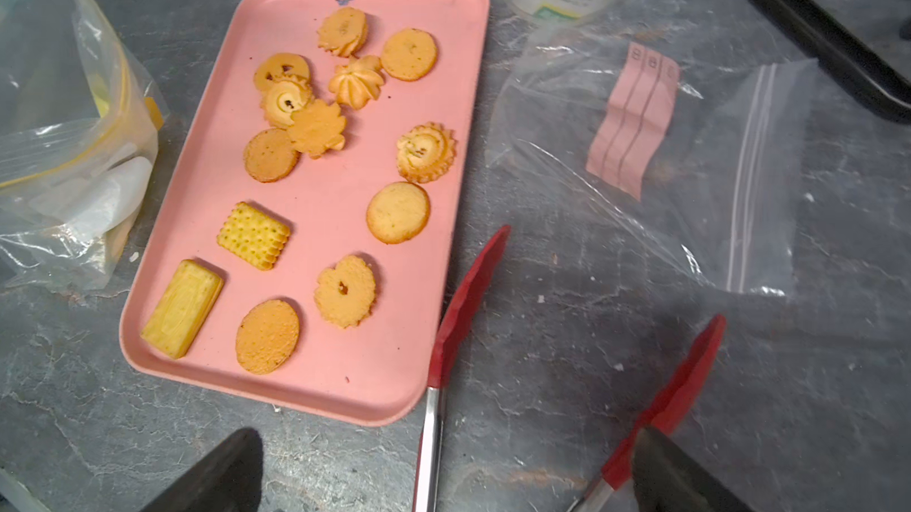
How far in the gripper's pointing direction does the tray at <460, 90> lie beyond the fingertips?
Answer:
226 mm.
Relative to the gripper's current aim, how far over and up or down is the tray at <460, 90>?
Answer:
7 mm to the right / 57 mm up.
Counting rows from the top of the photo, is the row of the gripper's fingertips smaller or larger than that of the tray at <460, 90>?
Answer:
Larger.
